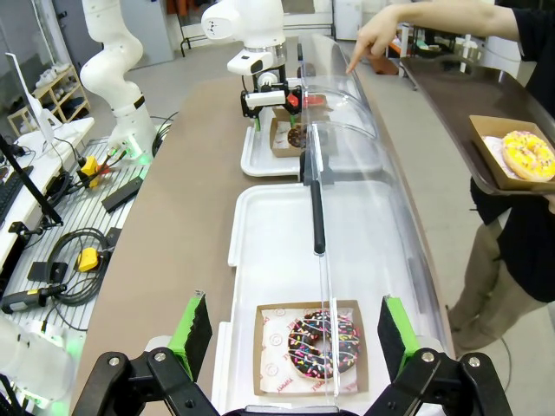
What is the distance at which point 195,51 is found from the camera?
394.0 centimetres

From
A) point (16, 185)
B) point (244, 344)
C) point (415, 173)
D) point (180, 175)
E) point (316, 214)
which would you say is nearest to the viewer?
point (316, 214)

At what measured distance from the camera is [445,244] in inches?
59.67

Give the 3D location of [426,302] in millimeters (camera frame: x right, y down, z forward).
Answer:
(213, 126, 407)

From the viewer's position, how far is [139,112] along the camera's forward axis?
915 millimetres

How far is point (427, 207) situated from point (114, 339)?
5.625 feet

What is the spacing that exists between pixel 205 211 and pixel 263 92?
26.5 cm

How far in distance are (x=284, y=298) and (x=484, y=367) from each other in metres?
0.40

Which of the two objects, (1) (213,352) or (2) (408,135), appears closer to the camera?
(1) (213,352)

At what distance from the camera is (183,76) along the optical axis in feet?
10.88

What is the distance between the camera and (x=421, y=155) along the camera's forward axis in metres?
2.01

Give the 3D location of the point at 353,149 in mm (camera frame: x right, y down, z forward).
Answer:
(106, -93, 431)

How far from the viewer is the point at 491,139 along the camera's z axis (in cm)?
40.2

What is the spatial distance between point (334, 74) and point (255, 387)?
22.81 inches

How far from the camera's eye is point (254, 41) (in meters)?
0.56

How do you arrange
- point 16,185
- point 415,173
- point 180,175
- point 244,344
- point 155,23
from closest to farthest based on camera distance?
point 244,344, point 180,175, point 16,185, point 415,173, point 155,23

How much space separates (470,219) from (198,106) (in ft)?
5.18

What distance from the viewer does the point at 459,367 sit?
0.08 meters

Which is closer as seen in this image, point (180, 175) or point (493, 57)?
point (180, 175)

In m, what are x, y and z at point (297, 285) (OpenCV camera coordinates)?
(0.029, 0.110, 0.482)

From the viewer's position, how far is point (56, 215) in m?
0.71

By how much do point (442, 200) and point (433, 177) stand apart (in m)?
0.21

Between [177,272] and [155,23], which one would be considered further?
[155,23]
